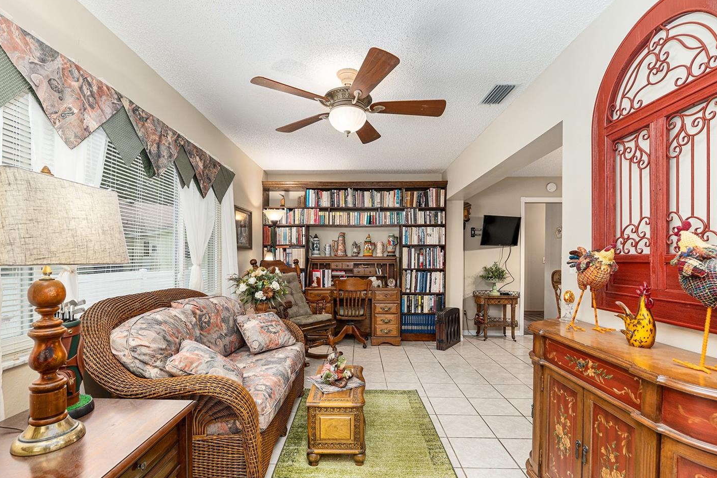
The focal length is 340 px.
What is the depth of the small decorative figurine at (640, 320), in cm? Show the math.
Edge pixels: (642, 284), (650, 348)
Physical size ≈ 26.9 cm
Size in the image = sqrt((650 - 642)^2 + (348 - 284)^2) = 64 px
Depth = focal length * physical size / size in the image = 340 * 26.9 / 64 = 142.9 cm
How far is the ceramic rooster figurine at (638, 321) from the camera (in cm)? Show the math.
Edge pixels: (643, 283), (651, 348)
Physical size ≈ 27.0 cm
Size in the image = sqrt((651 - 643)^2 + (348 - 283)^2) = 65 px
Depth = focal length * physical size / size in the image = 340 * 27.0 / 65 = 141.2 cm
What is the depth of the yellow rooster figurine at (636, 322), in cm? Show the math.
Edge pixels: (642, 283), (651, 347)
Physical size ≈ 26.8 cm
Size in the image = sqrt((651 - 642)^2 + (347 - 283)^2) = 65 px
Depth = focal length * physical size / size in the image = 340 * 26.8 / 65 = 140.2 cm
